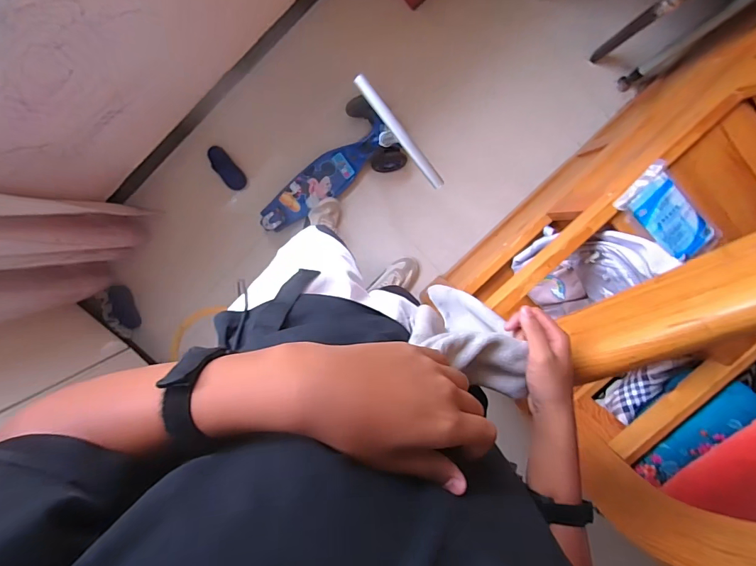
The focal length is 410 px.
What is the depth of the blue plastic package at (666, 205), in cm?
84.3
